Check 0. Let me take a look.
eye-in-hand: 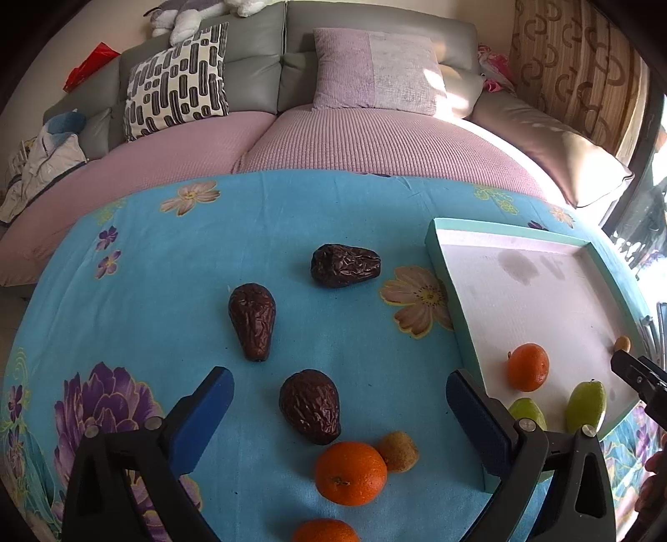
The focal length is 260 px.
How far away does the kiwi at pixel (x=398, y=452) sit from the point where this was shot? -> Roughly 0.117 m.
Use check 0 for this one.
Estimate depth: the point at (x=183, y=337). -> Close to 0.171 m.
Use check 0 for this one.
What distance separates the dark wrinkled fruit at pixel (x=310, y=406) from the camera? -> The depth is 0.127 m.
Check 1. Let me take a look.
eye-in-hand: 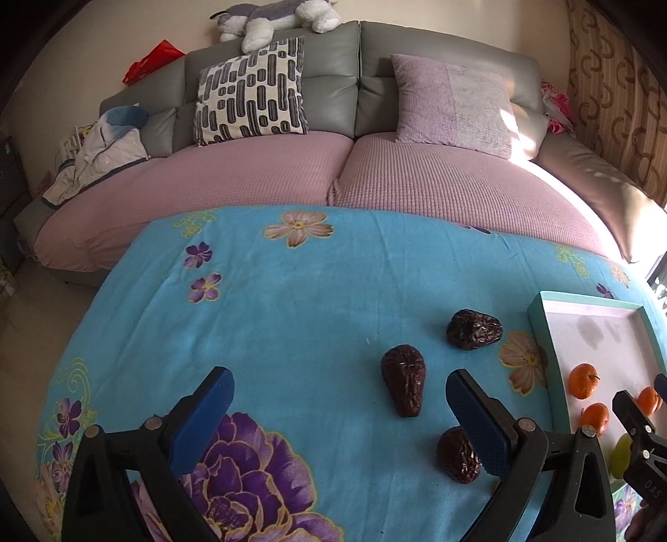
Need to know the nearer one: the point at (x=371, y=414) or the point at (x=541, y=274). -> Closer: the point at (x=371, y=414)
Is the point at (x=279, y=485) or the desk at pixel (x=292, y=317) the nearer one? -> The nearer one is the point at (x=279, y=485).
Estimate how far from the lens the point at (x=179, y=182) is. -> It's about 0.476 m away.
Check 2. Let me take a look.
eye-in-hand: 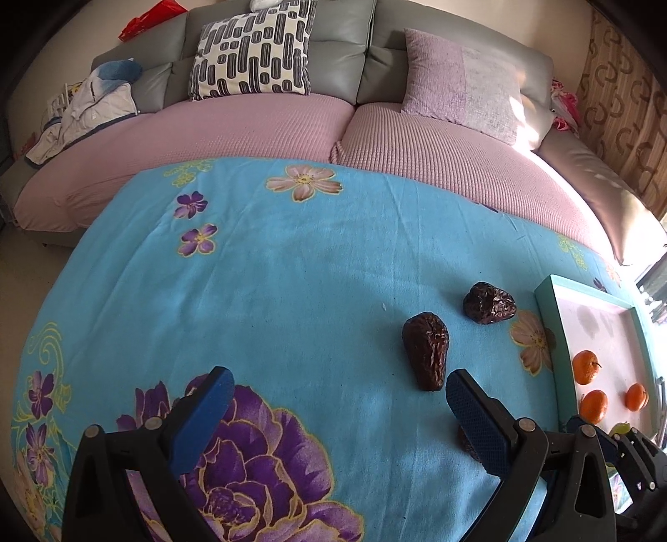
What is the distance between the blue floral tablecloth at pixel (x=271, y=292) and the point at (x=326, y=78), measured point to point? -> Somewhere around 0.797 m.
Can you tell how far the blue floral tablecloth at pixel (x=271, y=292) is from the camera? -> The depth is 0.195 m.
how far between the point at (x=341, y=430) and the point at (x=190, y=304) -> Somewhere around 0.146 m.
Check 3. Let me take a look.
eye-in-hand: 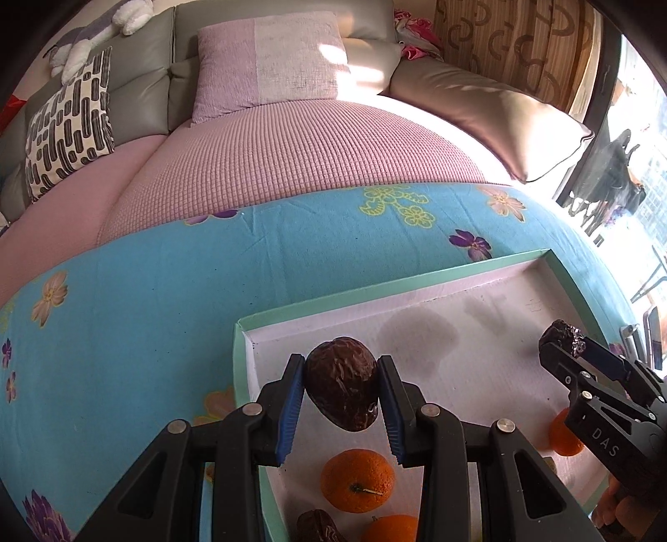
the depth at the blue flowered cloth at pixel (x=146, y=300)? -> The camera is 0.171 m from the blue flowered cloth at pixel (x=146, y=300).
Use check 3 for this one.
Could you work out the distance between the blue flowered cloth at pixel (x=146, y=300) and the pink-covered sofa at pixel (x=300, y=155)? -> Roughly 0.255 m.
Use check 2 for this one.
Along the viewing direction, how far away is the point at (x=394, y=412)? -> I'd say 0.153 m.
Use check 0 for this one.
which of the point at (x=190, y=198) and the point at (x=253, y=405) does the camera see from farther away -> The point at (x=190, y=198) is more distant.
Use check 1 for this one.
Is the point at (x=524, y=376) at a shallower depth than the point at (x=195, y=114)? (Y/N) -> Y
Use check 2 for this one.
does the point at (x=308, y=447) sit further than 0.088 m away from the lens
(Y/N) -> Y
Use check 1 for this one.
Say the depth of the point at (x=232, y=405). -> Roughly 0.176 m from the viewpoint.
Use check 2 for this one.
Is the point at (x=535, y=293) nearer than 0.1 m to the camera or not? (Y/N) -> N
